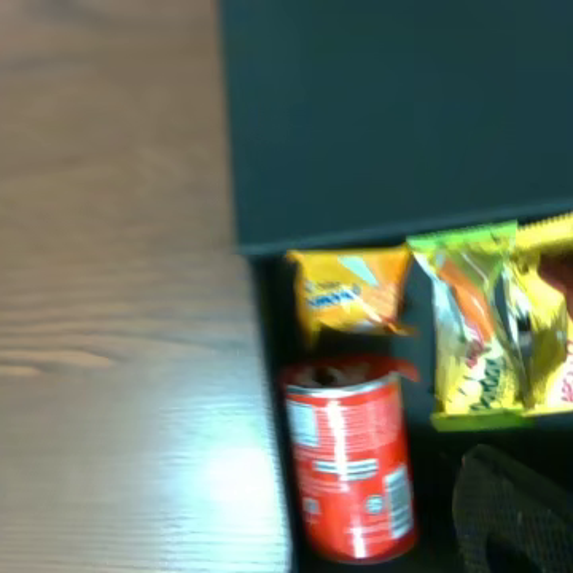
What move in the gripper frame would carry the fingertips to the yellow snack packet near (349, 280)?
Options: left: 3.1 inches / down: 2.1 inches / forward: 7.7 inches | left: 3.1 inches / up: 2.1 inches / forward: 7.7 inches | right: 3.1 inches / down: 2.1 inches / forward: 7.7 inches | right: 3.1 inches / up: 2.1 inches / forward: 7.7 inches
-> right: 3.1 inches / down: 2.1 inches / forward: 7.7 inches
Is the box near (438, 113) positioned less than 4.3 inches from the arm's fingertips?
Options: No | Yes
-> No
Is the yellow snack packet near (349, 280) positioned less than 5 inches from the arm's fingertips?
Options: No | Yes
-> No
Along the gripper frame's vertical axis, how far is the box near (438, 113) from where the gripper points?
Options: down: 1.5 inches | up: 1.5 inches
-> up: 1.5 inches
